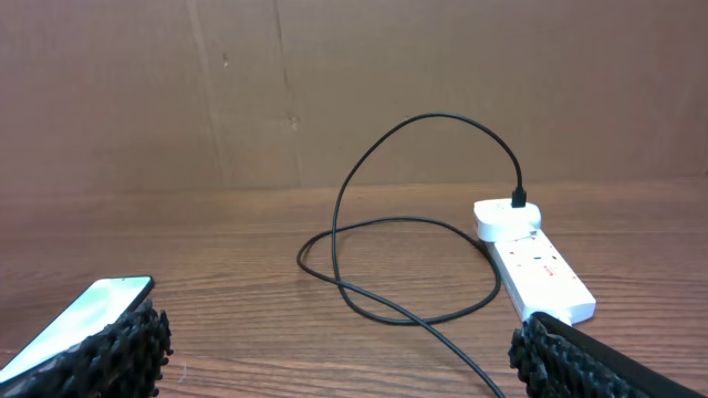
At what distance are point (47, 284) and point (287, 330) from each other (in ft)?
1.103

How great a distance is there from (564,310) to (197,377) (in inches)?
12.49

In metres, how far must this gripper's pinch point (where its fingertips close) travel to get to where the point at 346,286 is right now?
0.288

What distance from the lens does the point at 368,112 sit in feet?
1.929

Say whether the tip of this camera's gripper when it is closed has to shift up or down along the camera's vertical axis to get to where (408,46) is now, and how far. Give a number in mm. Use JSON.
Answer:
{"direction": "up", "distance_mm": 262}

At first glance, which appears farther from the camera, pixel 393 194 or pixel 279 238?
pixel 393 194

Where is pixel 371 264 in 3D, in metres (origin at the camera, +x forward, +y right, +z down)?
(0.425, 0.024, 0.079)

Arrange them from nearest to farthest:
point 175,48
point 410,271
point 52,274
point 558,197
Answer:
point 410,271 → point 52,274 → point 558,197 → point 175,48

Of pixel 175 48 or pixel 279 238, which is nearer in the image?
pixel 279 238

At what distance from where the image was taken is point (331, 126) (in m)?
0.606

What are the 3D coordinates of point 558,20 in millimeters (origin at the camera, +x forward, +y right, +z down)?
(500, 292, -249)

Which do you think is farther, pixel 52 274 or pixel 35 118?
pixel 35 118

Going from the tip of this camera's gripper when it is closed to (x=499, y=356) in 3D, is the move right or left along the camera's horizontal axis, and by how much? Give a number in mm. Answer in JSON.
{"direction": "right", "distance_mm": 123}

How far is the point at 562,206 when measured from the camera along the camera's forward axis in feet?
1.678

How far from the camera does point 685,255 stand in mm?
389

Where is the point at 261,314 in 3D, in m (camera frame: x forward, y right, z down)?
(0.364, -0.091, 0.119)

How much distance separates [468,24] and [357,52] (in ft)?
0.544

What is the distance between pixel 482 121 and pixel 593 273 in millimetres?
285

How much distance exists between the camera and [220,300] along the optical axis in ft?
1.279

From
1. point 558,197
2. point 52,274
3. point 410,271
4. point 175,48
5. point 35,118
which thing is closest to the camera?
point 410,271

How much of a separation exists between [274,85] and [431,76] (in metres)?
0.252

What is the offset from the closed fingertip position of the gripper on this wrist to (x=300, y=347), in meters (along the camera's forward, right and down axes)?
(0.226, -0.045, 0.100)

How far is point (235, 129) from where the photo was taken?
630 mm

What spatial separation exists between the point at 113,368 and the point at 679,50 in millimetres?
702

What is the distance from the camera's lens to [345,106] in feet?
1.933

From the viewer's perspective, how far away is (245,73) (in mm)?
587

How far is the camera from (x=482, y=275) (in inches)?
15.26
